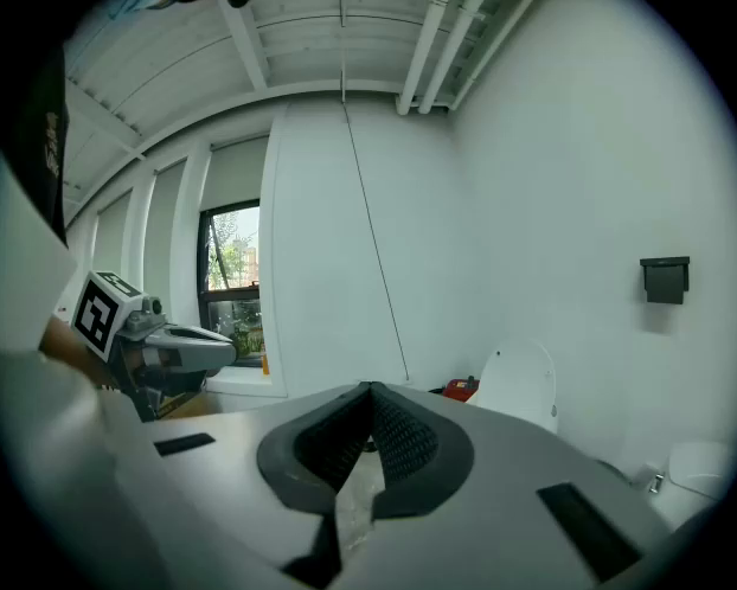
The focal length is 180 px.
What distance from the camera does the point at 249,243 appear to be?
57.81 inches

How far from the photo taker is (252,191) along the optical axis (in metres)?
1.339

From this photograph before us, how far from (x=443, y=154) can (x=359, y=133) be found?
73.4 cm

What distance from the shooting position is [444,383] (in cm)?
125.7

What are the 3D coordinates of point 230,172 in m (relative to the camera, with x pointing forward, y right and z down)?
(1.294, -1.354, -1.204)

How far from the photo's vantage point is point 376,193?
1176 millimetres

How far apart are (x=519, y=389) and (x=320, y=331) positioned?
1.096 metres

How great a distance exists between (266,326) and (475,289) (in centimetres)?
154.8

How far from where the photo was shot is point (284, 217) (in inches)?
43.77

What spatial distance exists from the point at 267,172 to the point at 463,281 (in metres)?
1.708

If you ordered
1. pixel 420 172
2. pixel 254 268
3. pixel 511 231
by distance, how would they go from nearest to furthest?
pixel 511 231, pixel 420 172, pixel 254 268

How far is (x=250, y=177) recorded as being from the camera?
132.3 cm

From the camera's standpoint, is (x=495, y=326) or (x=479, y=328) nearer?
(x=495, y=326)

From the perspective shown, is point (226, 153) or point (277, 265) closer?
point (277, 265)

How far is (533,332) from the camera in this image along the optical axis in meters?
0.774

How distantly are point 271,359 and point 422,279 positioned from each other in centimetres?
117.3

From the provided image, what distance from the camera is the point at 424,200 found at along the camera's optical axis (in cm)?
121.8

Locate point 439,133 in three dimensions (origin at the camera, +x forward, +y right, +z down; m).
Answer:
(1.250, 0.646, -1.488)

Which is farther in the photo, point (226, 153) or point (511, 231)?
point (226, 153)

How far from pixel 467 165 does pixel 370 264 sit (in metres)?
1.200

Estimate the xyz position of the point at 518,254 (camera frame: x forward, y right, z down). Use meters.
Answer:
(0.870, 0.891, -0.244)

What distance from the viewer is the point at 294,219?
1.119 m

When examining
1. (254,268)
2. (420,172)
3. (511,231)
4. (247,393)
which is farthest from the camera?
(254,268)
